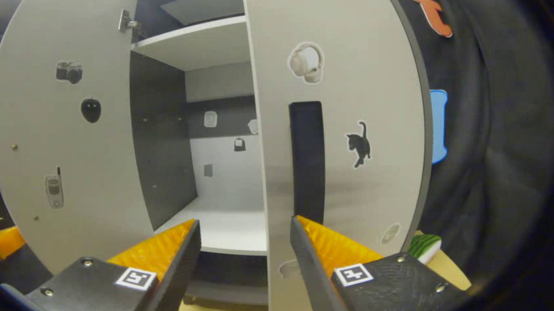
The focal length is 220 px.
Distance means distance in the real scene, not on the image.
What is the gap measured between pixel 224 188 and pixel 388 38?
0.62m

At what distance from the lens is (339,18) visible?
22.1cm

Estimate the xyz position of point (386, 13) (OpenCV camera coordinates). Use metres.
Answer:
(0.190, -0.241, 0.227)

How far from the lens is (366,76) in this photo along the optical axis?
0.24 metres

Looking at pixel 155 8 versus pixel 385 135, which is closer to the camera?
pixel 385 135

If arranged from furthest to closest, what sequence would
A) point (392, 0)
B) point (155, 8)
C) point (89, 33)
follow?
point (155, 8)
point (392, 0)
point (89, 33)

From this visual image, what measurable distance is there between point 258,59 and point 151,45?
0.892 ft

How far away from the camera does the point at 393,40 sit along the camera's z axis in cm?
23.8

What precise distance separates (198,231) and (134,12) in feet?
1.54

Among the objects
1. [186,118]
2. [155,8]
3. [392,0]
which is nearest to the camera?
[392,0]

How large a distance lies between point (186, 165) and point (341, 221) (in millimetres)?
471

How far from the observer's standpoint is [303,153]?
23.9 centimetres

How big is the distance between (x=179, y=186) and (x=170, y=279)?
49.8 centimetres

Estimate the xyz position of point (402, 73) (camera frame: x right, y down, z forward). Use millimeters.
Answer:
(194, -128, 251)

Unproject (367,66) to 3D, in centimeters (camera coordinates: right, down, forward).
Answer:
(12.8, -13.0, 24.2)

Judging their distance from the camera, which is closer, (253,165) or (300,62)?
(300,62)

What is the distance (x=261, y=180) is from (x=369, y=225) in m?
0.40

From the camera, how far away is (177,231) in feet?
0.40

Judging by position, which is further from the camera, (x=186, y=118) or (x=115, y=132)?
(x=186, y=118)

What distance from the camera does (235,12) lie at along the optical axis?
0.47 meters

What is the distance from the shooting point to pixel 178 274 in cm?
8.5

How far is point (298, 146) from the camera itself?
9.34 inches

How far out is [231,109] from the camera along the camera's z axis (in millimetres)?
586
